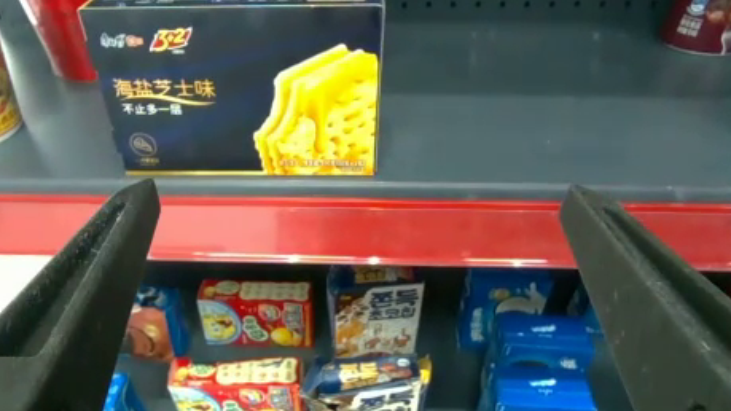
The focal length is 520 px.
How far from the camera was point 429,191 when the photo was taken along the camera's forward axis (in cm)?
34.2

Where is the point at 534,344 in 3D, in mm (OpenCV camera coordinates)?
(195, 163, 615)

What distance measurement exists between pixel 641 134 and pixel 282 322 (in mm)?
504

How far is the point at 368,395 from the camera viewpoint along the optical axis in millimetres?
531

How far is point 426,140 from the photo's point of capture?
391 millimetres

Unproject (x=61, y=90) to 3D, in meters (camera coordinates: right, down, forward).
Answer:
(-0.266, -0.101, 0.433)

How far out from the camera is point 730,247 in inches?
13.47

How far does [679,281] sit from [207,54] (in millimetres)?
275

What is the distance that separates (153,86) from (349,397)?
1.193 feet

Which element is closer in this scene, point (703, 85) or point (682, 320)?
point (682, 320)

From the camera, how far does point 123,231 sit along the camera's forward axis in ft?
0.34

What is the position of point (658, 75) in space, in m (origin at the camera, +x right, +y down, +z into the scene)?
(0.250, -0.111, 0.471)

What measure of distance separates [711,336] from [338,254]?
0.27 meters

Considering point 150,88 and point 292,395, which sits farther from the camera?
point 292,395

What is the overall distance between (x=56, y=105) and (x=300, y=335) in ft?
1.47

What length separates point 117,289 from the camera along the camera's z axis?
98mm

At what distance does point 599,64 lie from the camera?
0.49 m

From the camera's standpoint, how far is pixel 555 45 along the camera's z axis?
1.746 feet

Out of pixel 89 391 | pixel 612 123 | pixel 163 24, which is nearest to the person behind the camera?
pixel 89 391

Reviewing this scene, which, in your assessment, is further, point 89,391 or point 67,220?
point 67,220

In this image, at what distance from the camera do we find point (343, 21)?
0.973 feet

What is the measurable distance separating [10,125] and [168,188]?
0.504 feet

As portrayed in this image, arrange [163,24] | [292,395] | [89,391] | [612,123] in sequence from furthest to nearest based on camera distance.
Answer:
[292,395] > [612,123] > [163,24] > [89,391]
